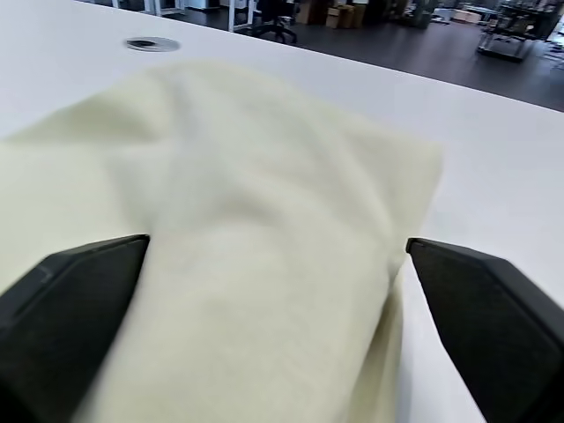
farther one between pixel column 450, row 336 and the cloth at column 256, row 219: the cloth at column 256, row 219
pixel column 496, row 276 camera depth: 0.061 metres
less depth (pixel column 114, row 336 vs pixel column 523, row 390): pixel column 523, row 390
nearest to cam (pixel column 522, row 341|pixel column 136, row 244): pixel column 522, row 341
